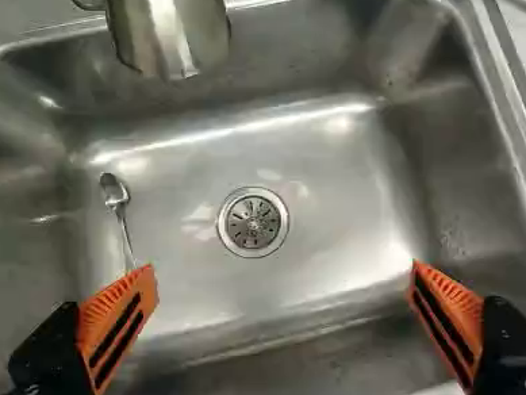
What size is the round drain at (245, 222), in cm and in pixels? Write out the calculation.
Real size ≈ 11.1 cm
Endpoints: (218, 222), (288, 222)
Size in pixels = 288 - 218 = 70 px
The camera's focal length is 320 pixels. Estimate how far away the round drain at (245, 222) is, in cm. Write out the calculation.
Depth = focal length × real size / size in pixels = 320 × 11.1 / 70 = 50.7 cm
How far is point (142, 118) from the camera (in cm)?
48.2
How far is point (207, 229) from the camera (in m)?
0.509
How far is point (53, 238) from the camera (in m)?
0.414
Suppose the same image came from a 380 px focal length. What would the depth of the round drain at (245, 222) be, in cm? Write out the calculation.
Depth = focal length × real size / size in pixels = 380 × 11.1 / 70 = 60.3 cm
